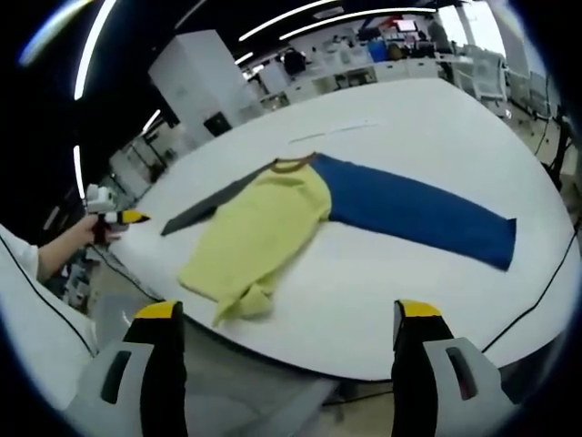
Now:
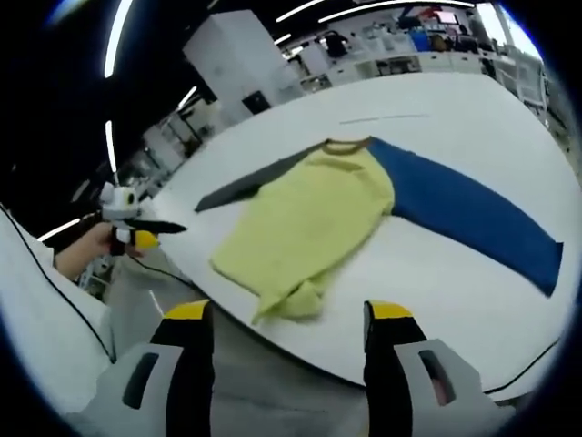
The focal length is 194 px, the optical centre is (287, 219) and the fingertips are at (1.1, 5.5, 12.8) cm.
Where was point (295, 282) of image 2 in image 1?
[245, 285]
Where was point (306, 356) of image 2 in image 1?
[261, 350]
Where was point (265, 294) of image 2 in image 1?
[221, 299]
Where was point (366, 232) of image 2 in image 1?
[304, 238]
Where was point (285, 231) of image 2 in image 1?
[238, 245]
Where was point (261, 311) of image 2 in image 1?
[219, 314]
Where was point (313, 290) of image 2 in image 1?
[261, 291]
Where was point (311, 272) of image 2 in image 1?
[258, 276]
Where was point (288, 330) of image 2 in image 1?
[243, 328]
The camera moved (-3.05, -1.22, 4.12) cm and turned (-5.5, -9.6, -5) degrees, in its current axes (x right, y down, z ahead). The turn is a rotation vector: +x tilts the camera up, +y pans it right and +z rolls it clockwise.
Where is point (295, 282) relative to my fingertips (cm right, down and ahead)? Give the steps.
Same point in image 1: (245, 285)
Lens distortion: too large to triangulate
Depth by eye ≈ 21.9 cm
Right of the camera ≈ 0.9 cm
Down from the camera ≈ 7.5 cm
Offset = (right, down, depth) - fingertips = (0.9, 7.5, 21.9) - (1.1, 5.5, 12.8) = (-0.2, 2.0, 9.1) cm
Between the fingers? no
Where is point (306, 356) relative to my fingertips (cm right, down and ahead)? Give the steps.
Same point in image 1: (261, 350)
Lens distortion: too large to triangulate
Depth by eye ≈ 17.7 cm
Right of the camera ≈ 2.0 cm
Down from the camera ≈ 15.4 cm
Offset = (right, down, depth) - fingertips = (2.0, 15.4, 17.7) - (1.1, 5.5, 12.8) = (0.9, 9.9, 4.9) cm
Between the fingers? no
